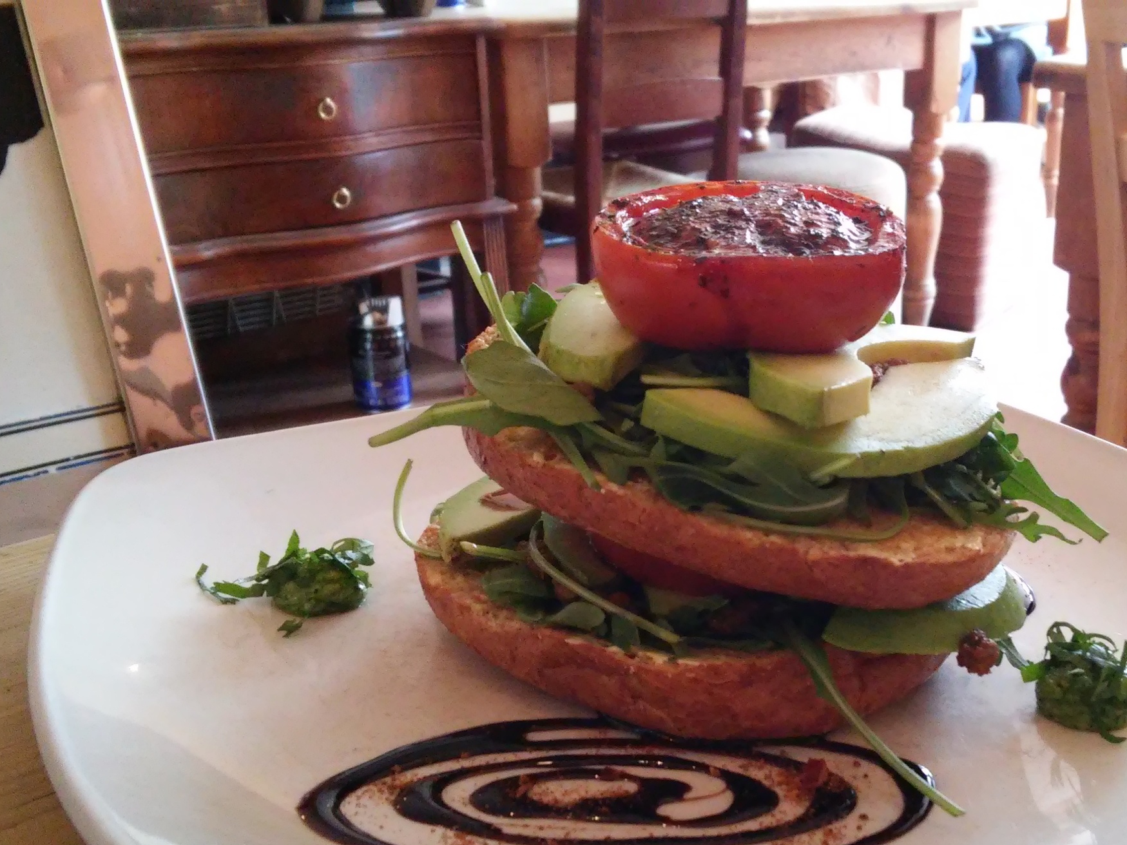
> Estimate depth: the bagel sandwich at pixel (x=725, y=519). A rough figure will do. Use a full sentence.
The distance between the lens and the bagel sandwich at pixel (x=725, y=519) is 0.28 m.
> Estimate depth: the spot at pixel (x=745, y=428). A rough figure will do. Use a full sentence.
The distance between the lens and the spot at pixel (x=745, y=428) is 0.27 m.
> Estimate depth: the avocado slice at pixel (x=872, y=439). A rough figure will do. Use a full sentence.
The distance between the lens and the avocado slice at pixel (x=872, y=439) is 0.28 m.
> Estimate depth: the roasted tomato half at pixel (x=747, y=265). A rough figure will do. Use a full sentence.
The distance between the lens and the roasted tomato half at pixel (x=747, y=265) is 0.28 m.
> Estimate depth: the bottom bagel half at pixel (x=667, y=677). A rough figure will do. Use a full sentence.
The distance between the lens and the bottom bagel half at pixel (x=667, y=677) is 0.28 m.
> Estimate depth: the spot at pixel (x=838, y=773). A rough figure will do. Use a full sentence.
The distance between the lens and the spot at pixel (x=838, y=773) is 0.28 m.
